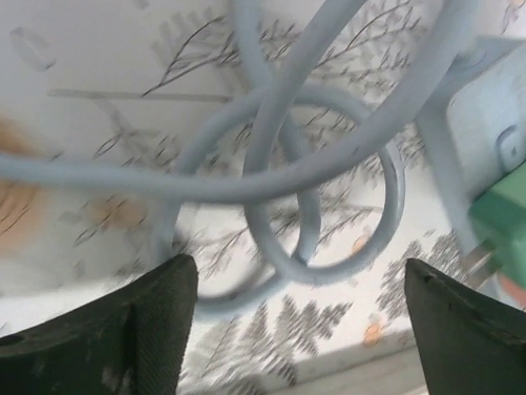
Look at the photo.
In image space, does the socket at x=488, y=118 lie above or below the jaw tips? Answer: above
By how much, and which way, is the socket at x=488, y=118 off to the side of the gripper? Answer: right: 0.071 m
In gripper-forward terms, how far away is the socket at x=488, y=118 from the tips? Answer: 0.045 m
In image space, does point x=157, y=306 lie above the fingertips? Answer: no
